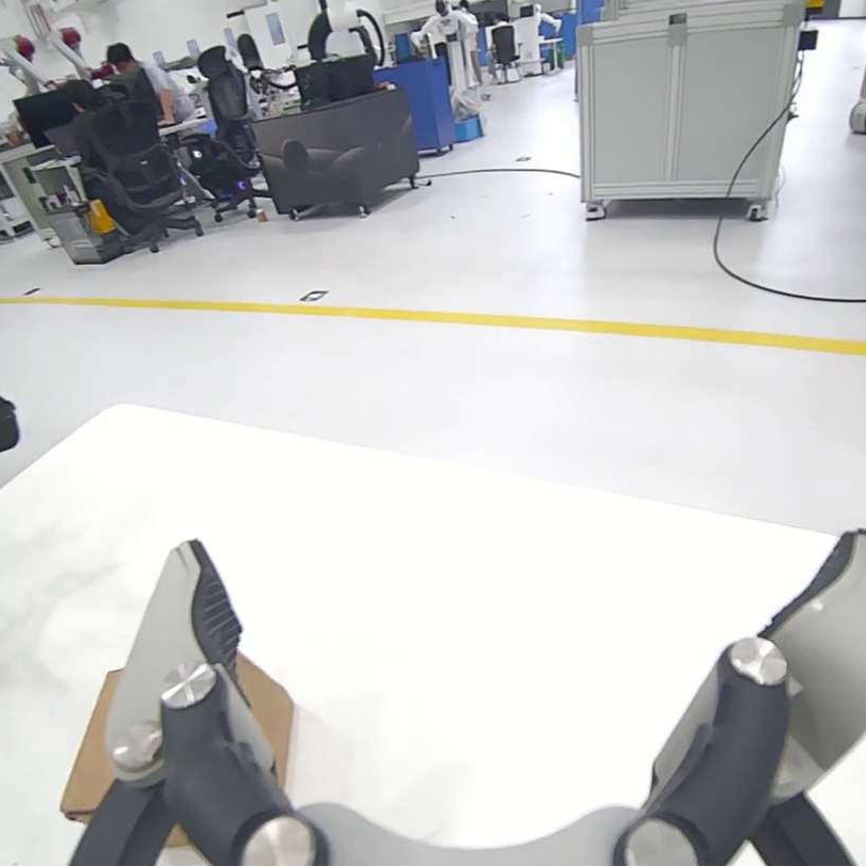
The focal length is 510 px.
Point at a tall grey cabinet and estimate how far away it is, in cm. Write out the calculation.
Position in the image: (680, 95)
Endpoints: (576, 91), (791, 92)
Size in the image = √((791 - 576)² + (92 - 91)²) = 215 px
Actual size ≈ 88.0 cm
Distance = focal length · actual size / size in the image = 510 · 88.0 / 215 = 208.7 cm
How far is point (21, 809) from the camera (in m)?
0.32
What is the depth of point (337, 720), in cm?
34.2
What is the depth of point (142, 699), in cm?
8.4
